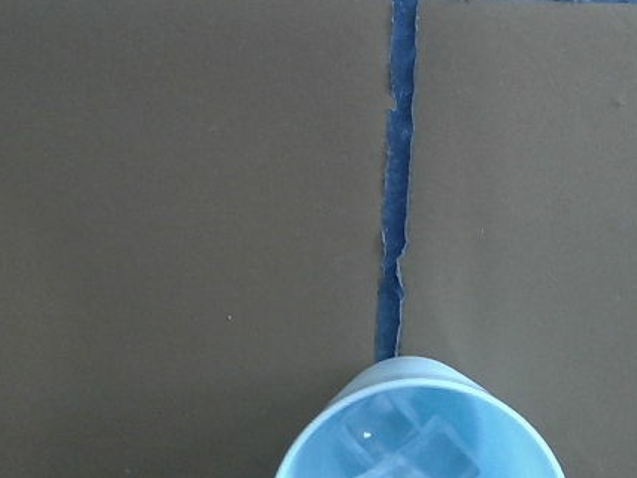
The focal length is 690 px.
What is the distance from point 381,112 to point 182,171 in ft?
0.252

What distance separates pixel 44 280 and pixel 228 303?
70 mm

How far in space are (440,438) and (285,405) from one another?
5.8 centimetres

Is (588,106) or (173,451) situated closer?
(588,106)

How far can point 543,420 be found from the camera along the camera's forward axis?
24.9 cm

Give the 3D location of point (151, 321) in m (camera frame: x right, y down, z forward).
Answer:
(-0.062, 0.031, 0.263)

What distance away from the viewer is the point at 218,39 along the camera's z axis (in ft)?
0.843

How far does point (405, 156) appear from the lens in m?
0.251

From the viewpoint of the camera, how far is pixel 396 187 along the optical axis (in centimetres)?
25.2

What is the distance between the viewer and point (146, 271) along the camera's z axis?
263 millimetres

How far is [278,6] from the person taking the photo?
0.834ft

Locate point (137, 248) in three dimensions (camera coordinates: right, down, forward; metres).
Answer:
(-0.067, 0.003, 0.263)

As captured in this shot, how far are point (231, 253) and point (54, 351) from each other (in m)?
0.076

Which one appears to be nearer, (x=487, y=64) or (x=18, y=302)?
(x=487, y=64)

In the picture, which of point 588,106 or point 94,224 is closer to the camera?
point 588,106

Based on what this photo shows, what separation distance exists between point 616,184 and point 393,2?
0.105 m

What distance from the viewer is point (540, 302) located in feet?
0.812

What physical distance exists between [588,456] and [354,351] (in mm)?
93

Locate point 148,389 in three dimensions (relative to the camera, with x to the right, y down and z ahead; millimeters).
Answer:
(-63, 56, 264)

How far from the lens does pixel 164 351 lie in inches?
10.35

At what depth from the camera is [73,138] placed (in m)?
0.264
